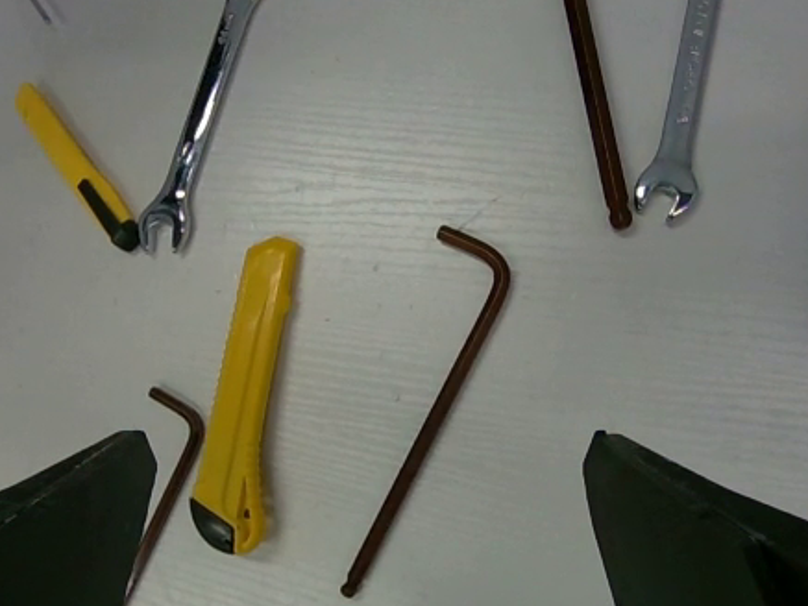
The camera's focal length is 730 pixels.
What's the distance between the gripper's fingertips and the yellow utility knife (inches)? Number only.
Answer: 5.8
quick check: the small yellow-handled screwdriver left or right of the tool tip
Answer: left
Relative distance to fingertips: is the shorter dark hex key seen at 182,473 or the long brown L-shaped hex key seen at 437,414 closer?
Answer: long brown L-shaped hex key
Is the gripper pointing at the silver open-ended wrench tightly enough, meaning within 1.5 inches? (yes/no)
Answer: No.
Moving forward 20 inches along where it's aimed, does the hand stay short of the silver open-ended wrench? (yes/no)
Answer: No.
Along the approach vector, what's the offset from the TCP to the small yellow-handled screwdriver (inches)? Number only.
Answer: 7.8
